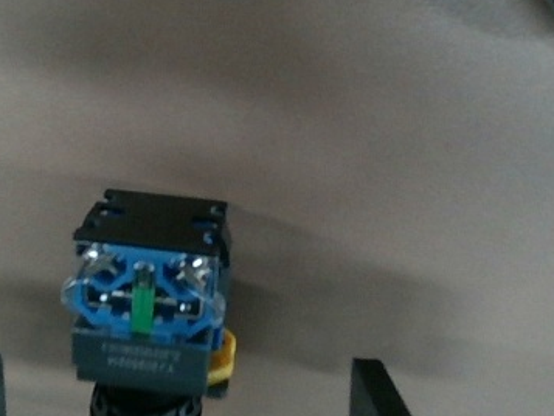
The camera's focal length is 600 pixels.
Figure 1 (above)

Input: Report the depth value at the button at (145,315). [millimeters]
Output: 135 mm
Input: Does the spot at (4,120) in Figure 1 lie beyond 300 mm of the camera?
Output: No
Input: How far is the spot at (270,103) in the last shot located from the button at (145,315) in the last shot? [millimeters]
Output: 57 mm
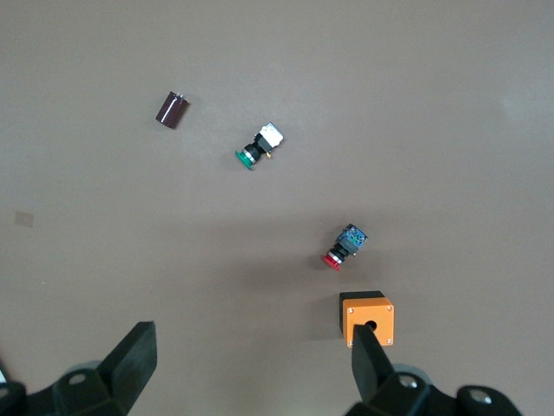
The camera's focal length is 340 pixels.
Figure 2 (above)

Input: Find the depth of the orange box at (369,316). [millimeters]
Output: 540 mm
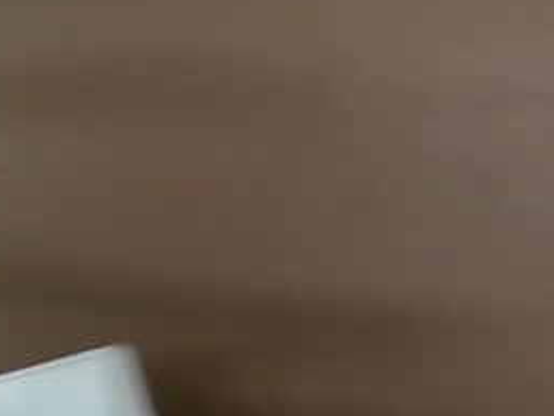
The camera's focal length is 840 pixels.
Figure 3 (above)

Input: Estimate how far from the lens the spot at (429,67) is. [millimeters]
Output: 473 mm
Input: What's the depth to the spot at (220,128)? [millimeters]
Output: 496 mm
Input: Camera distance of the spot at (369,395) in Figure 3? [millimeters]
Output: 482 mm
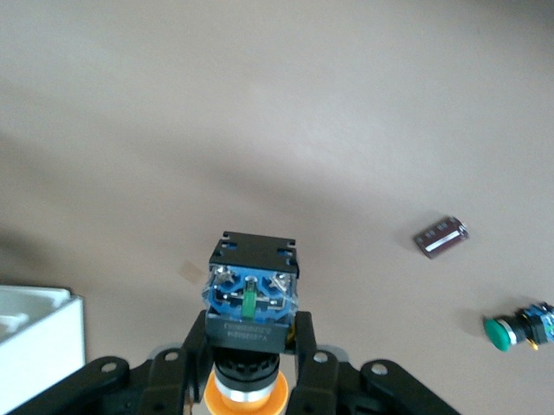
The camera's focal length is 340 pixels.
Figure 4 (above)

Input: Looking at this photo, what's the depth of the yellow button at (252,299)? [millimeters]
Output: 126 mm
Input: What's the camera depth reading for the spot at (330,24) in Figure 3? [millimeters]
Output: 483 mm
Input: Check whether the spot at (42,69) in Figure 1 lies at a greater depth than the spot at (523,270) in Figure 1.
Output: No
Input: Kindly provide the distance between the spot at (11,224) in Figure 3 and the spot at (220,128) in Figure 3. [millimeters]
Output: 136 mm
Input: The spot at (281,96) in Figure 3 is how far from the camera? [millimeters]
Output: 489 mm
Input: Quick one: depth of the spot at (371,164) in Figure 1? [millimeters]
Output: 149 mm
